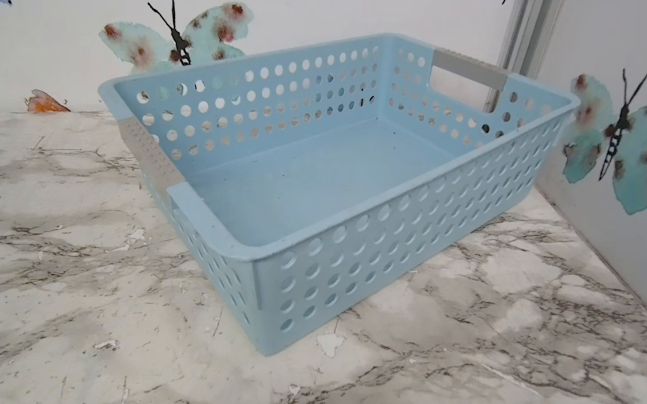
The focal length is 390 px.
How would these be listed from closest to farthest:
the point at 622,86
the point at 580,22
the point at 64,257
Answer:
1. the point at 64,257
2. the point at 622,86
3. the point at 580,22

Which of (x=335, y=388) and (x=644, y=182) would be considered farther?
(x=644, y=182)

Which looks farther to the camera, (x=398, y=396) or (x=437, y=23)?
(x=437, y=23)

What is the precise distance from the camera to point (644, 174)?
0.34 m

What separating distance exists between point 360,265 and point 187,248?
12.8cm

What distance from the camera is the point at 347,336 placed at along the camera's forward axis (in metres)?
0.22

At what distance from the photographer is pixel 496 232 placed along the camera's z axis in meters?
0.31

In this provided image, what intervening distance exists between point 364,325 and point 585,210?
0.30m

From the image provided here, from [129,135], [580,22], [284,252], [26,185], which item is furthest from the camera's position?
[580,22]

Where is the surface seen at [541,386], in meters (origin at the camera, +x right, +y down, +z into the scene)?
(0.120, 0.095, 0.202)

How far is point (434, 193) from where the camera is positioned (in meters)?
0.23

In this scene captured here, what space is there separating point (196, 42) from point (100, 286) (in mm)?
283

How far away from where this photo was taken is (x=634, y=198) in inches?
13.62

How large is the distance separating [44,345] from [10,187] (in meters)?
0.18

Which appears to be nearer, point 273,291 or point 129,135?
point 273,291

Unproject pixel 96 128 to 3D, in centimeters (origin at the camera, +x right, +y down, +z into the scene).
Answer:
(-23.8, -6.9, 41.7)

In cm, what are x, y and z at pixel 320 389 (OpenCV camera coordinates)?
(-0.1, 9.3, 19.5)

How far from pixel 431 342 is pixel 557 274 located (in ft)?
0.39

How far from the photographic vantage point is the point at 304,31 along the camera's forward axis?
448 mm

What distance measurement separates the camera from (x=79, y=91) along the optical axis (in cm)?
44.1

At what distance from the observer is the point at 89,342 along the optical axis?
21.1 centimetres

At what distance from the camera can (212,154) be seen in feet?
1.17

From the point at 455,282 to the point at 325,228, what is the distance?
131mm
